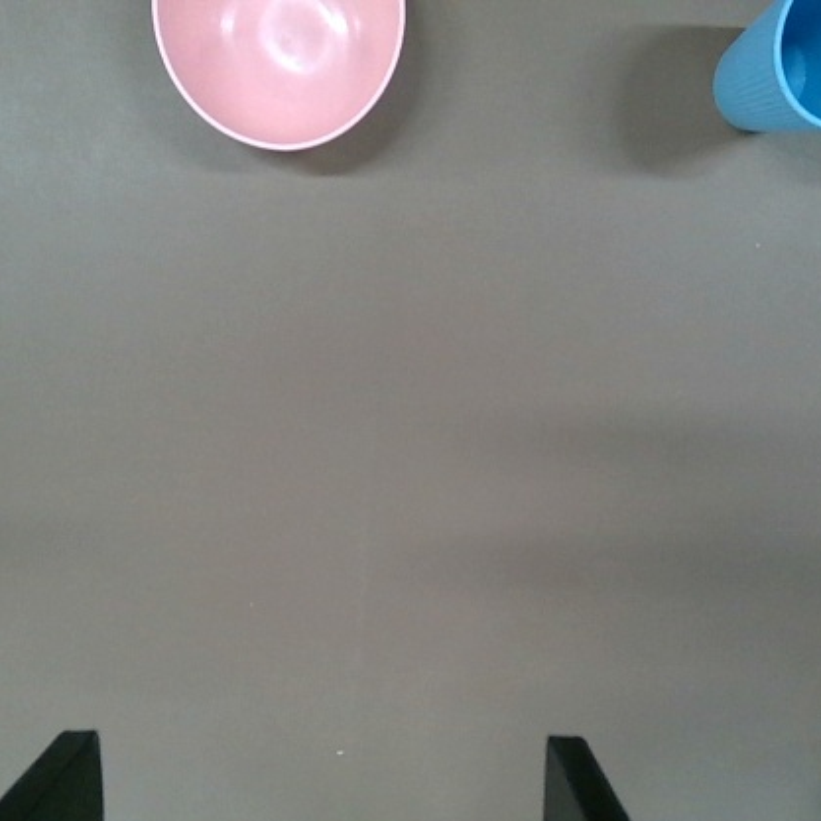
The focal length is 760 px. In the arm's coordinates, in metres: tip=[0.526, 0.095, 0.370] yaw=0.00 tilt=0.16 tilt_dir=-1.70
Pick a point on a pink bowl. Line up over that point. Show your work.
Pink bowl: at (282, 73)
Going straight down, the gripper lands at: (370, 417)
Error right in the image ≈ -0.049 m
Error up in the image ≈ 0.210 m
Image right, in the arm's axes = (cos(yaw), sin(yaw)) = (cos(0.00), sin(0.00)) = (1.000, 0.000)
Image up, in the arm's axes = (-sin(yaw), cos(yaw)) = (0.000, 1.000)
Move = error right * image right + error up * image up = -0.049 * (1.000, 0.000) + 0.210 * (0.000, 1.000) = (-0.049, 0.210) m
Goal = tip + move = (0.526, 0.095) + (-0.049, 0.210) = (0.477, 0.305) m
Distance to move = sqrt((-0.049)^2 + 0.210^2) = 0.216 m
Lined up before moving (within 0.02 m)? 0.216 >= 0.02, so no
